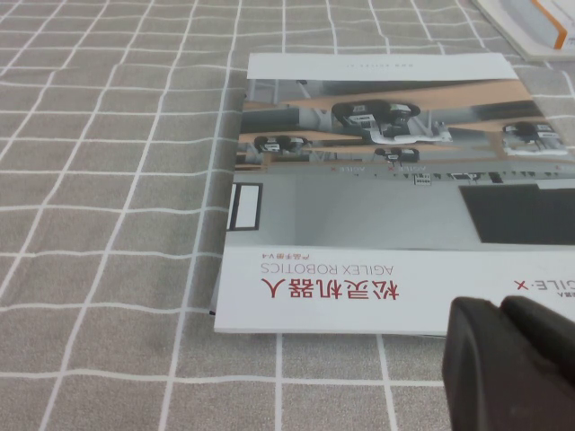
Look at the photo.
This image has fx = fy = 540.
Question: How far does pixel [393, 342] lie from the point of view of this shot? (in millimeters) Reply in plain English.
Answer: Pixel [393, 342] appears at a camera distance of 259 millimeters.

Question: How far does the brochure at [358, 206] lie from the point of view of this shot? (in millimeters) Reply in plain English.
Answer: The brochure at [358, 206] appears at a camera distance of 307 millimeters.

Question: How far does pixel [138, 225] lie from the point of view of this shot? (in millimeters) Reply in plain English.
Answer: Pixel [138, 225] appears at a camera distance of 329 millimeters.

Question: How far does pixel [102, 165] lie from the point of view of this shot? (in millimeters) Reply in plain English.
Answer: Pixel [102, 165] appears at a camera distance of 376 millimeters.

